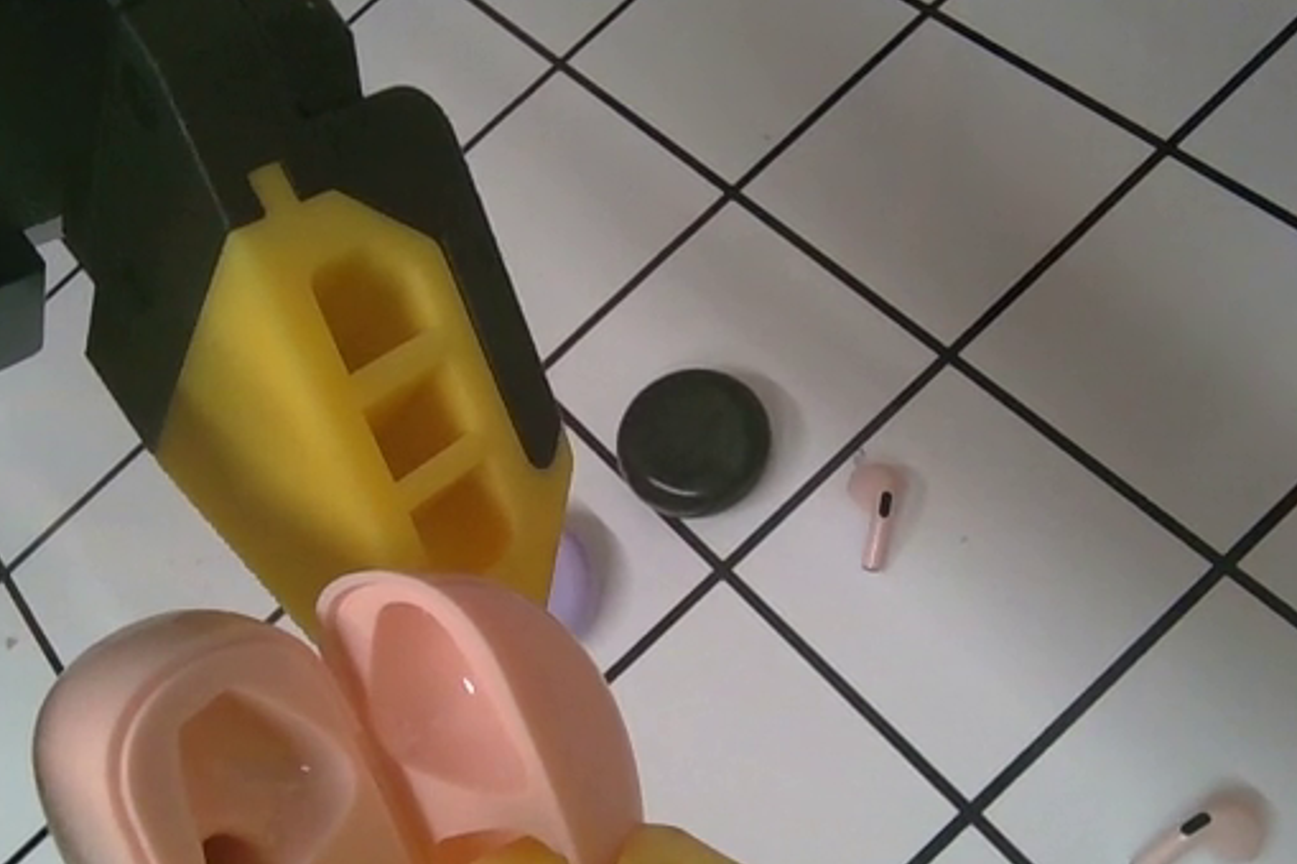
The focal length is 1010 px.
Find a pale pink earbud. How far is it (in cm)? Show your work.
Position in the image: (1229, 824)
Edges: (1149, 841), (1265, 819)
Size in the image = √((1265 − 1149)² + (841 − 819)²) = 118 px
Physical size ≈ 2.9 cm
Depth = focal length × physical size ÷ size in the image = 1010 × 2.9 ÷ 118 = 24.8 cm
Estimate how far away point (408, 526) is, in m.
0.10
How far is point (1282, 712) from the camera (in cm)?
26.5
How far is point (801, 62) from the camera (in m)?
0.37
